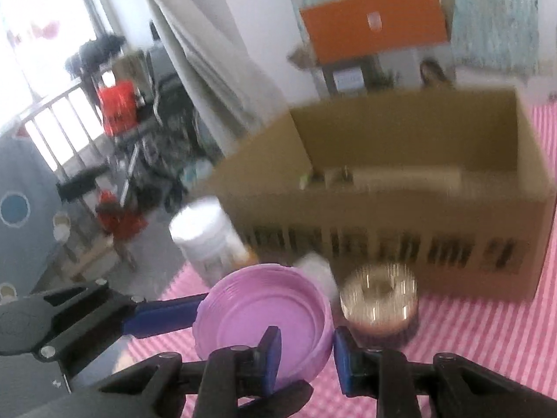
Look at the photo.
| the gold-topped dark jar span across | 56 mm. |
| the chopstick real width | Can't see any chopstick. |
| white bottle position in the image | (207, 238) |
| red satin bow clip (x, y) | Not found. |
